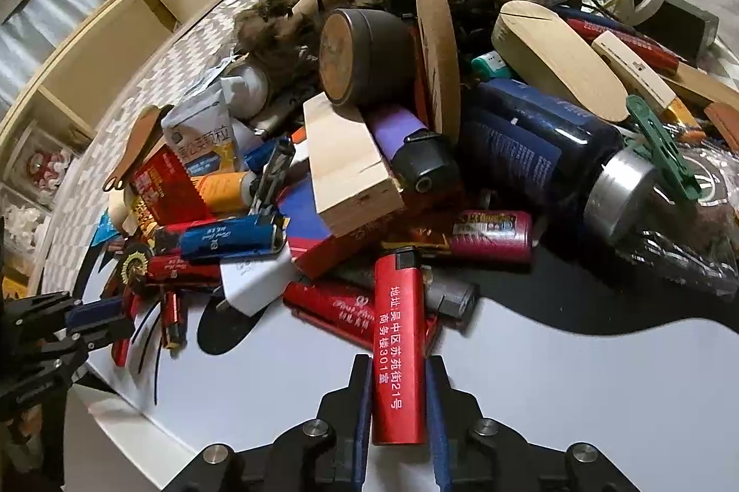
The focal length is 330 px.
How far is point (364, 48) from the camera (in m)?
0.120
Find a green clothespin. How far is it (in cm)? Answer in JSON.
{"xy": [662, 150], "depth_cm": 9.1}
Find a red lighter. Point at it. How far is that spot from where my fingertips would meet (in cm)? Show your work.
Where the fingertips would meet: pixel (400, 370), depth ~ 12.9 cm
Red lighter: pixel (400, 291), depth ~ 12.4 cm
Ahead = object depth - fingertip depth = 12.4 - 12.9 = -0.5 cm
Right of the fingertips ~ 0.0 cm
Down from the fingertips ~ -3.2 cm
Straight-line distance = sqrt(ahead**2 + right**2 + down**2) = sqrt((-0.5)**2 + 0.0**2 + (-3.2)**2) = 3.2 cm
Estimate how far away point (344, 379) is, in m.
0.139
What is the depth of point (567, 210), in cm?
11.3
